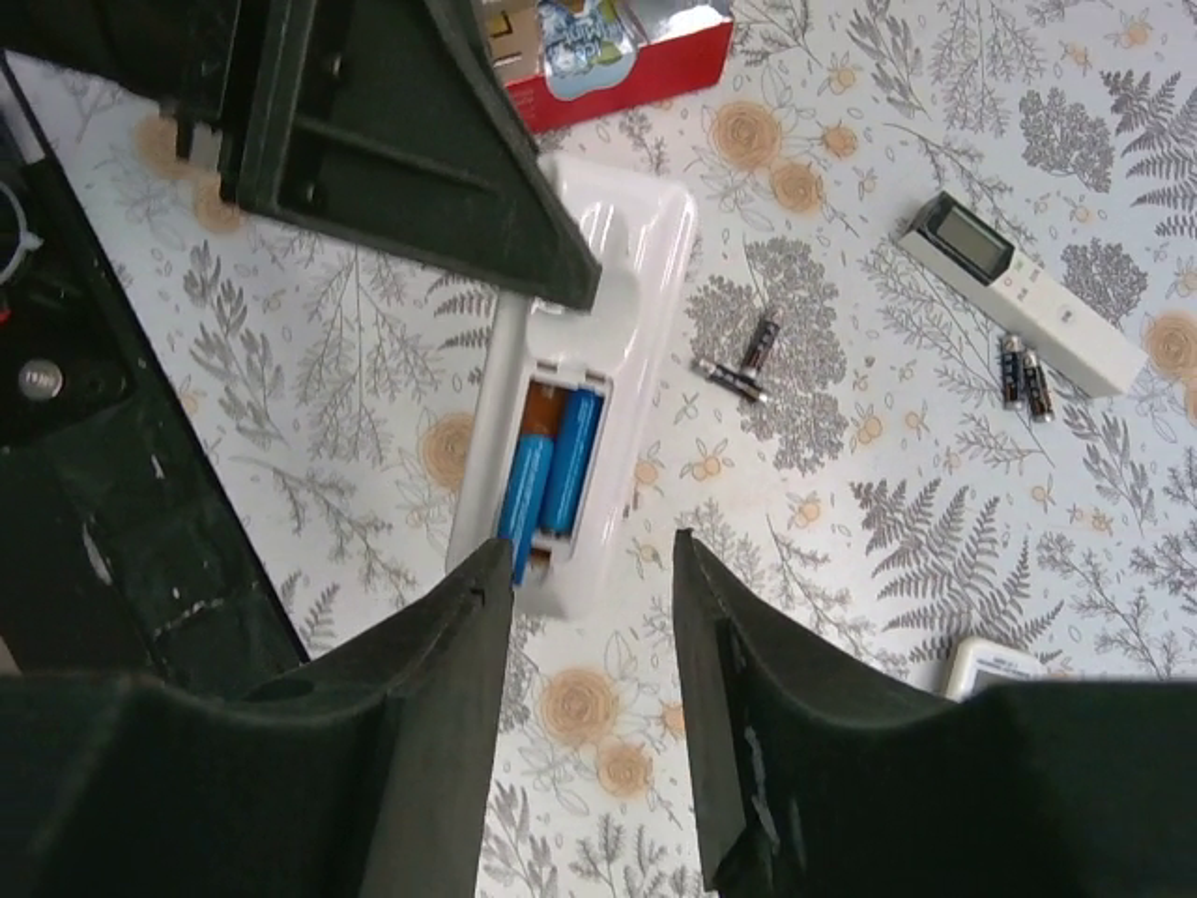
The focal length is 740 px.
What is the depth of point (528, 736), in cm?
38.0
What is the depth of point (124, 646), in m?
0.359
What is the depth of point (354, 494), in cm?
37.5
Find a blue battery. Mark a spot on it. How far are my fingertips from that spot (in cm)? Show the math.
Where the fingertips would meet: pixel (592, 551), depth ~ 14.9 cm
Blue battery: pixel (580, 421), depth ~ 20.3 cm
Ahead = object depth - fingertip depth = 20.3 - 14.9 = 5.4 cm
Right of the fingertips ~ -0.4 cm
Down from the fingertips ~ -2.9 cm
Total distance = sqrt(ahead**2 + right**2 + down**2) = sqrt(5.4**2 + (-0.4)**2 + (-2.9)**2) = 6.1 cm
